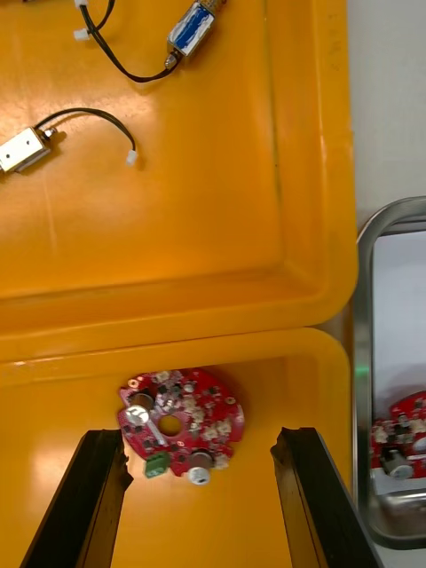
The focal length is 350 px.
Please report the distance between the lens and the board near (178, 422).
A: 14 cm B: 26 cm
B
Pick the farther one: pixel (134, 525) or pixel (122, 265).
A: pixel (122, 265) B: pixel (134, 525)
B
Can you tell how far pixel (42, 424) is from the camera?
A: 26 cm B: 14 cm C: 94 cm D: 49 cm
A
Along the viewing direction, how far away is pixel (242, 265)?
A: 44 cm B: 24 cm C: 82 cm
B
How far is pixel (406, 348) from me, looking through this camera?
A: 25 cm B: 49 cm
A
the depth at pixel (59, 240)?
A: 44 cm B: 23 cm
B
